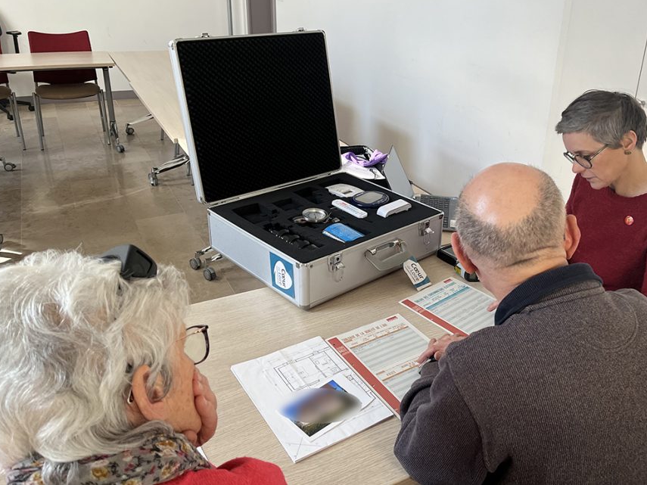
what is distance of pixel column 73, row 322 to the camera
Tell me briefly. Maybe 1.36m.
So how far away from us is the case lid in this picture? Tell me briefly. About 2.51m from the camera.
Distance from camera to the red and white brochure at column 384, row 355: does it exceed 2.9m? no
Which is closer: the open metal case at column 283, row 166, the floor plan printout at column 301, row 377? Tell me briefly. That's the floor plan printout.
Camera-to-black foam insert at column 319, row 197 range? Tell me briefly. Approximately 2.59m.
At what distance from the camera does pixel column 583, row 69 appear? Tell me briefly. Roughly 3.05m.
What depth would a depth sensor at the camera report for pixel column 338, row 383? Tell me briefly. Close to 1.94m.
